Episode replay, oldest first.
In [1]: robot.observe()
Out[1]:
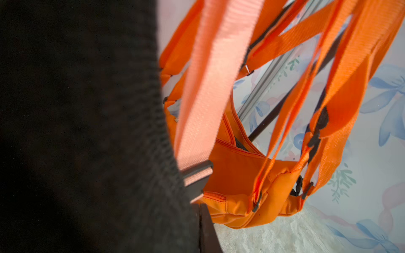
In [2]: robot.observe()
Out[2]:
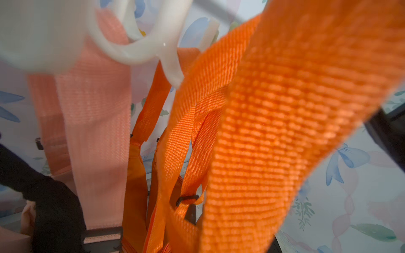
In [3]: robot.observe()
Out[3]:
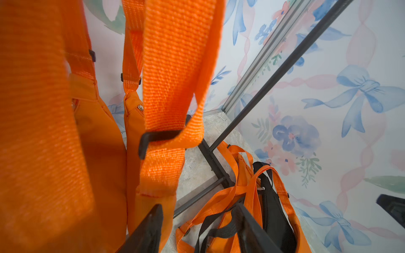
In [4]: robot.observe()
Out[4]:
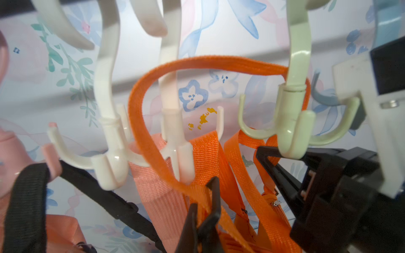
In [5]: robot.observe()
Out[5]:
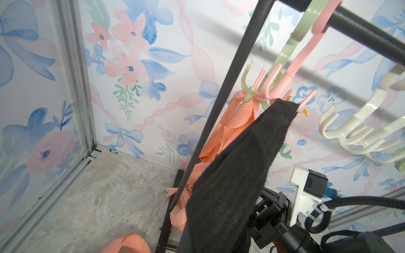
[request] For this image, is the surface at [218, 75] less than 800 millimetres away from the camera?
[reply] yes
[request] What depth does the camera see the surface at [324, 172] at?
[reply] 551 millimetres
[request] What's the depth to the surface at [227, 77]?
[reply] 193 millimetres
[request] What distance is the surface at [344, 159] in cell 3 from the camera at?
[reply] 443 millimetres
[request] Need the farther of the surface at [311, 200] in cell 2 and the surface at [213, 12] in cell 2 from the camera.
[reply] the surface at [311, 200] in cell 2
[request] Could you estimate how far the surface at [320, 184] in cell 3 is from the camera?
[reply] 506 millimetres
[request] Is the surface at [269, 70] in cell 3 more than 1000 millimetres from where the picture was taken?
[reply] no
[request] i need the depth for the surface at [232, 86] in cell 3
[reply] 615 millimetres
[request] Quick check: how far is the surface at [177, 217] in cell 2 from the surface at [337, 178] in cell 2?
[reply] 659 millimetres
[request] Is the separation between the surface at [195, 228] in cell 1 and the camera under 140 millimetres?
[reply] yes
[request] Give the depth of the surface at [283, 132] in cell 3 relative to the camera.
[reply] 561 millimetres
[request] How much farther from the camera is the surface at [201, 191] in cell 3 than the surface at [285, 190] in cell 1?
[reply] 228 millimetres
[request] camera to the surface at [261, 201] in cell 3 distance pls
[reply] 427 millimetres
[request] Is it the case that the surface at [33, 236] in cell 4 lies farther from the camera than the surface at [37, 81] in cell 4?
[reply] no
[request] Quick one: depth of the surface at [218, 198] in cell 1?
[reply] 205 millimetres
